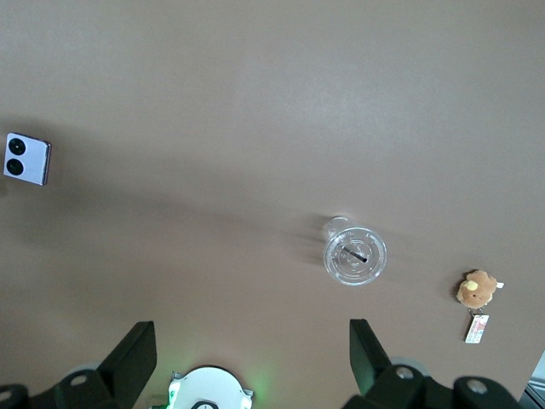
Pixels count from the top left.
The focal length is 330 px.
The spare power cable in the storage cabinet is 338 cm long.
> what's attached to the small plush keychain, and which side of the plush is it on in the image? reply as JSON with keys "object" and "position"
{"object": "white tag", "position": "below"}
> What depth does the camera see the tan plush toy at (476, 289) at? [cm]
64.2cm
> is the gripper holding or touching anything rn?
no, nothing
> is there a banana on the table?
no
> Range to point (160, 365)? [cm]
73.5cm
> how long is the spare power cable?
338 cm
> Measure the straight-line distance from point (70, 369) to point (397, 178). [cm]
82.7cm
